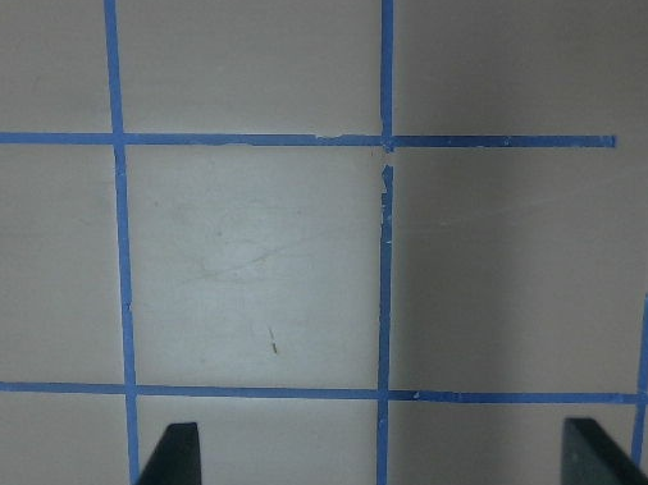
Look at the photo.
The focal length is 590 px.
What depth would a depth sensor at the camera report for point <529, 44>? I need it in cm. 49.7 centimeters.
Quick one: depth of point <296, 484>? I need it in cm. 58.8 centimeters.
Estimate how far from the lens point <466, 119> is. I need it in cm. 51.2 centimeters.
